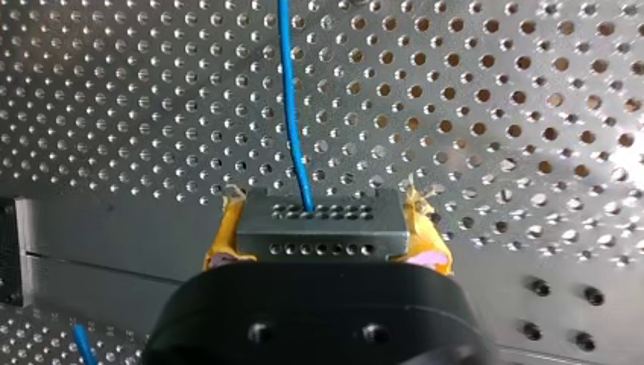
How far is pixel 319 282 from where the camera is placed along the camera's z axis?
0.084 meters

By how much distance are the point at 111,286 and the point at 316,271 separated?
0.352 m

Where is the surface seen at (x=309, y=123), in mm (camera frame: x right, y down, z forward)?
(-8, -43, 311)

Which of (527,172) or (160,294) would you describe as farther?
(160,294)

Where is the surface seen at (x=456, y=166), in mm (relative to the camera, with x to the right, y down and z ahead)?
(86, -13, 288)

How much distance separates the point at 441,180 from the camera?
0.292m

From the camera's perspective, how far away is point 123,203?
1.205ft

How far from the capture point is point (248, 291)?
0.082 meters

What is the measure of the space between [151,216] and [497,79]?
271 mm

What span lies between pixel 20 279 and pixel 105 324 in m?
0.092

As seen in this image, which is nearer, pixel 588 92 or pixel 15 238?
pixel 588 92

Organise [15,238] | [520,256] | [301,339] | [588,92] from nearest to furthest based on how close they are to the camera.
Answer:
[301,339] < [588,92] < [520,256] < [15,238]

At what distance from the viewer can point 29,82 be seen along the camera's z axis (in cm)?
37.8

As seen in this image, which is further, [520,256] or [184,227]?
[184,227]

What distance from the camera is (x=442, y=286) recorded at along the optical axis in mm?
84

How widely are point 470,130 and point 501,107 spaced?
2.2 cm

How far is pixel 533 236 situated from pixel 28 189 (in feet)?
1.319

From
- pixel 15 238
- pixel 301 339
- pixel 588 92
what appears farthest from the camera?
pixel 15 238

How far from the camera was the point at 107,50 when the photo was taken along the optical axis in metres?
0.349

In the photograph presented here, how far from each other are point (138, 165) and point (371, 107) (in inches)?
7.42

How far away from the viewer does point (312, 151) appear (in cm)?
31.4

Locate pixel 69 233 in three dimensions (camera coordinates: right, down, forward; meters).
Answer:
(-0.215, 0.039, 0.390)

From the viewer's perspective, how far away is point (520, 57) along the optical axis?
0.267 meters
